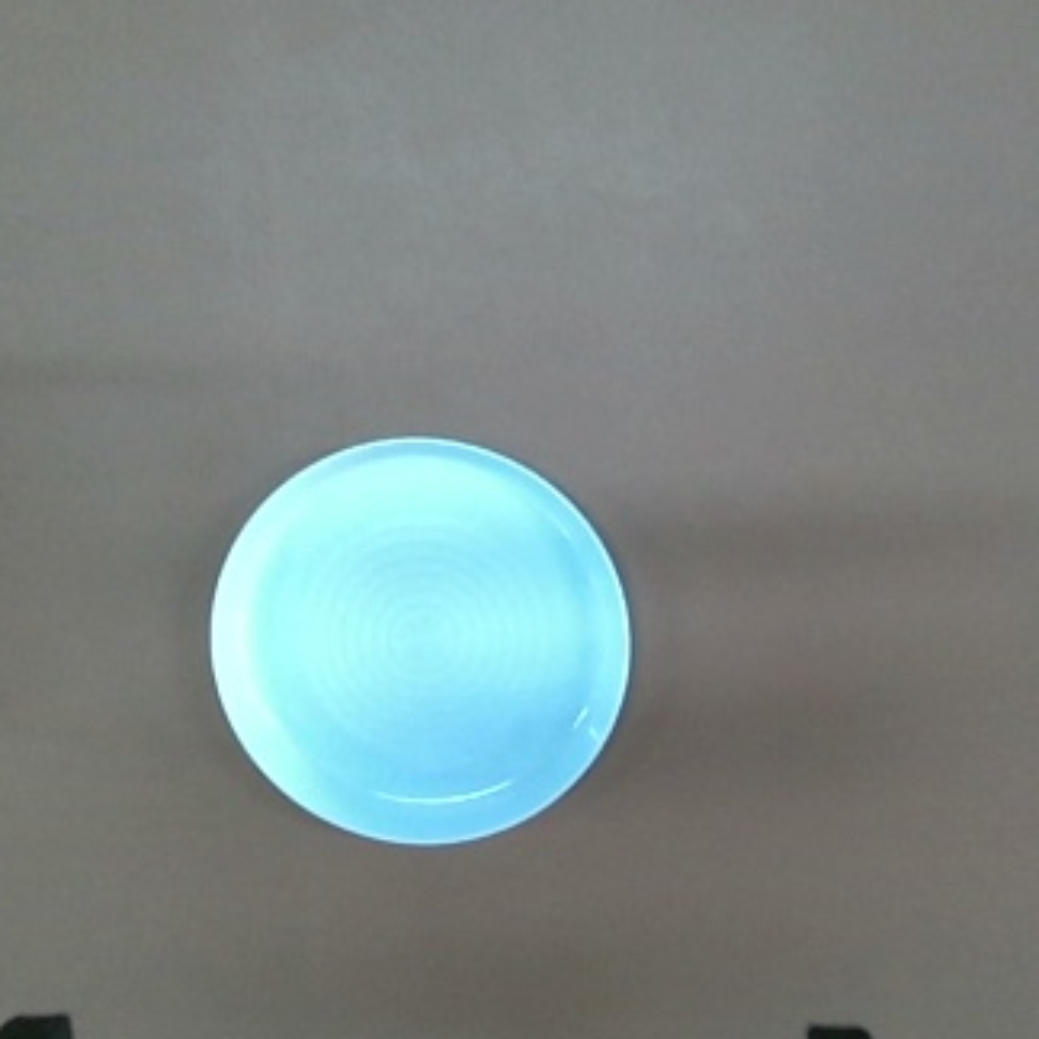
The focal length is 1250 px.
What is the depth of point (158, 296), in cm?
53.7
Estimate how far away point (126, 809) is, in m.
0.59
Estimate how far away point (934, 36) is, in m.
0.51
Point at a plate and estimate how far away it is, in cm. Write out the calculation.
Location: (421, 642)
Edges: (273, 493), (570, 790)
Apparent size = √((570 − 273)² + (790 − 493)²) = 420 px
Actual size ≈ 18.8 cm
Distance from the camera = focal length × actual size / apparent size = 1250 × 18.8 / 420 = 56.0 cm
